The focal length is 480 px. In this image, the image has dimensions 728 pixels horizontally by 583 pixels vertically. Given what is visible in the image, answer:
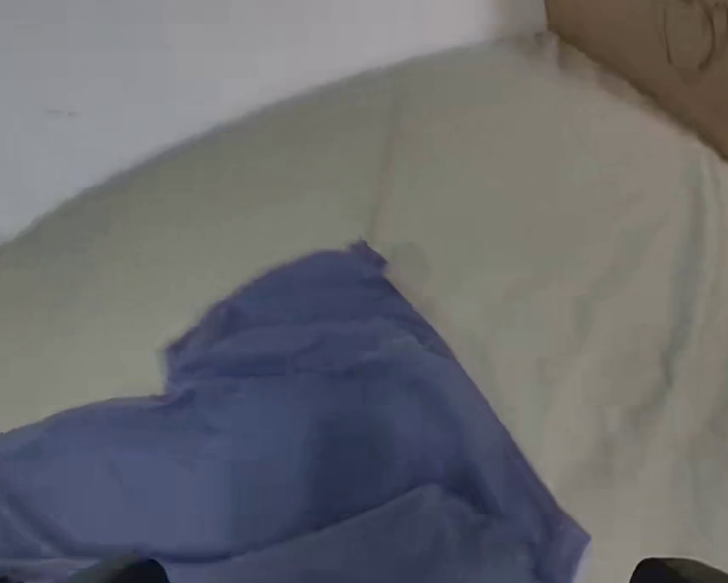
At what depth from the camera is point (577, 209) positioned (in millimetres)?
378

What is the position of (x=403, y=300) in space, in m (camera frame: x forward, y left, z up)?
(0.333, -0.027, -0.006)

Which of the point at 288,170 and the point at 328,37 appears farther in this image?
the point at 328,37

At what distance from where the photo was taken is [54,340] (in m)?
0.506

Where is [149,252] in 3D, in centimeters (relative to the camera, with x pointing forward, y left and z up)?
(56.7, 26.7, 5.3)

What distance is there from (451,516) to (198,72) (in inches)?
34.09

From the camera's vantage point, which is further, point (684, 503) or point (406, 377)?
point (406, 377)

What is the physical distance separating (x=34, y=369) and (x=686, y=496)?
0.623 metres

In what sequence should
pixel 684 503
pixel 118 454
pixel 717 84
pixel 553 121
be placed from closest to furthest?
pixel 684 503, pixel 118 454, pixel 717 84, pixel 553 121

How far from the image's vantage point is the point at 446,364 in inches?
11.07

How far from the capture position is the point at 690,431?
0.219 m

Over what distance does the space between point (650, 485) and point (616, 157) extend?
1.087 feet

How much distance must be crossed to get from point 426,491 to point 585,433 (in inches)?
3.73

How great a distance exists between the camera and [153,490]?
29.8 cm

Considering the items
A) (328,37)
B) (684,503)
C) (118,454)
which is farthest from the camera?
(328,37)

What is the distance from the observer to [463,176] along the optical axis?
46.1cm

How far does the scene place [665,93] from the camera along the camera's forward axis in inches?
18.79

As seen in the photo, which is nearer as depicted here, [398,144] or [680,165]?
[680,165]

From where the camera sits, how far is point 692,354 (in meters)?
0.251

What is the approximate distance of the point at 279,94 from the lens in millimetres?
862

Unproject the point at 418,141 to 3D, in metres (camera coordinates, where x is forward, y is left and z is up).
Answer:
(0.544, -0.061, 0.175)

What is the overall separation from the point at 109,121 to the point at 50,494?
0.771 metres

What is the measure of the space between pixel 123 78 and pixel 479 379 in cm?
87.2
